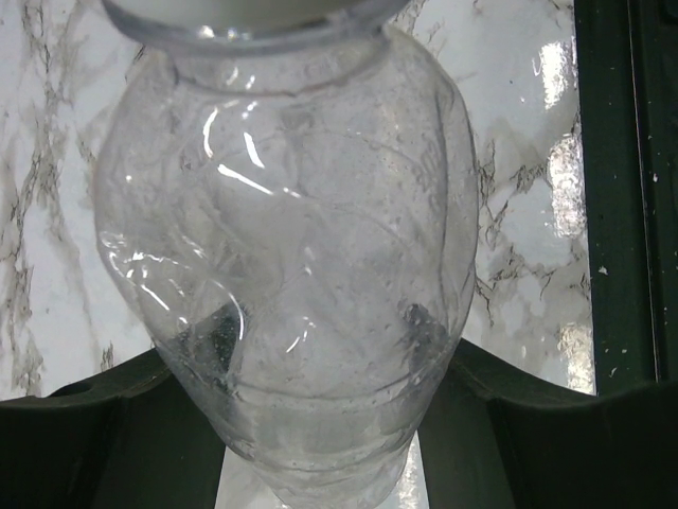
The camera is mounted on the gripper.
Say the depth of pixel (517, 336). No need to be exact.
Pixel (517, 336) sits about 27 cm away.
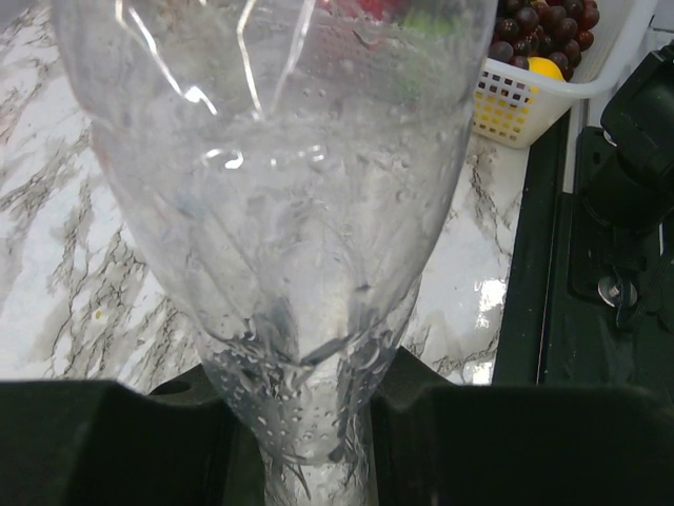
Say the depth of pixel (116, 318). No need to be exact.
Pixel (116, 318) sits about 35 cm away.
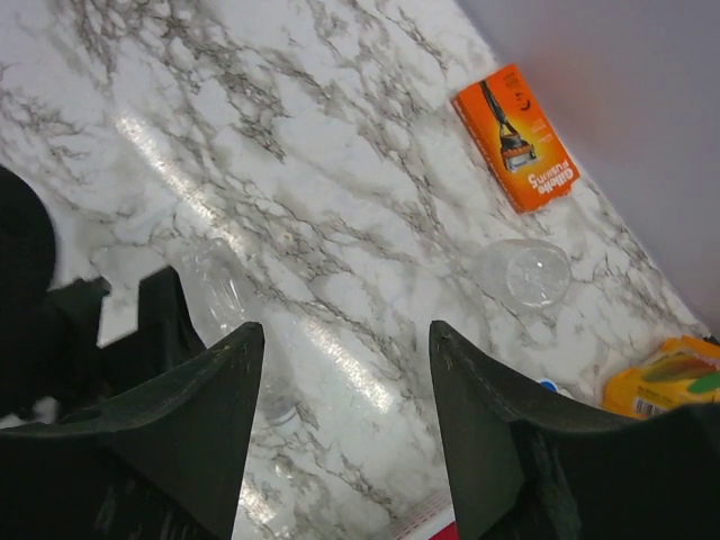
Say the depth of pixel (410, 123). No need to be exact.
Pixel (410, 123) sits about 56 cm away.
